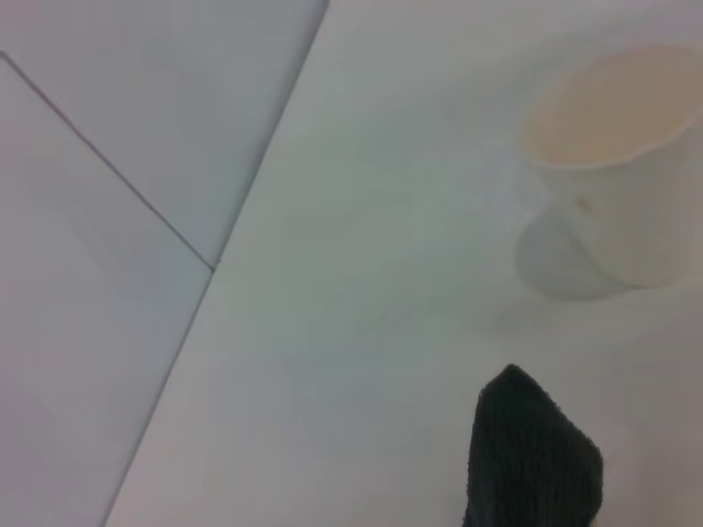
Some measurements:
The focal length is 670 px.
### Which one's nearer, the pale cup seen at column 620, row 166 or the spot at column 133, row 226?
pale cup seen at column 620, row 166

